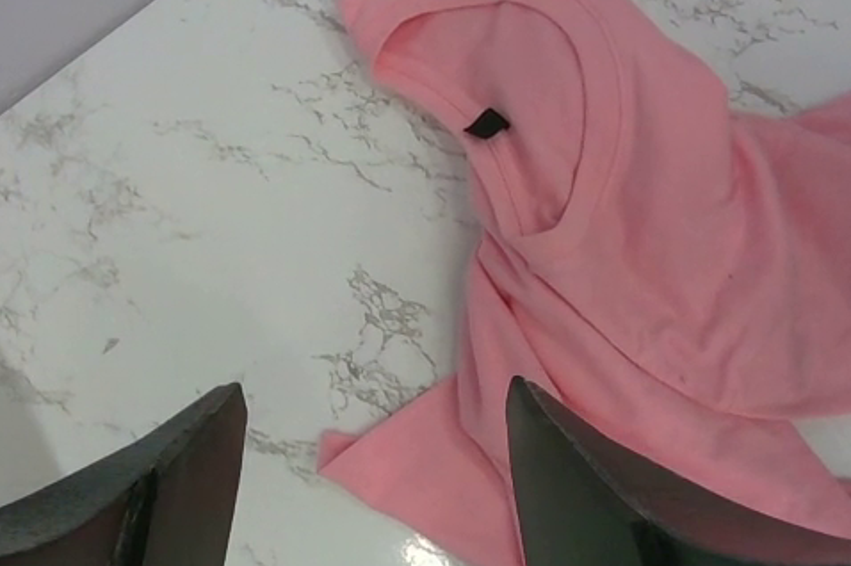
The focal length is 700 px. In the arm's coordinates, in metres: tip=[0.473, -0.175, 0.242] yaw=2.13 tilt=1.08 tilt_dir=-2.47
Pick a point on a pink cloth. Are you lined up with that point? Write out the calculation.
Pink cloth: at (709, 274)
Going straight down, the gripper lands at: (461, 429)
Error right in the picture ~ 0.126 m
Error up in the picture ~ 0.075 m
Picture right, in the arm's axes = (cos(yaw), sin(yaw)) = (cos(2.13), sin(2.13)) = (-0.531, 0.848)
Picture up, in the arm's axes = (-sin(yaw), cos(yaw)) = (-0.848, -0.531)
Move = error right * picture right + error up * picture up = 0.126 * (-0.531, 0.848) + 0.075 * (-0.848, -0.531) = (-0.131, 0.067) m
Target = tip + move = (0.473, -0.175) + (-0.131, 0.067) = (0.342, -0.108) m
Distance to move = sqrt((-0.131)**2 + 0.067**2) = 0.147 m
Lined up (within 0.02 m)? 0.147 >= 0.02, so no
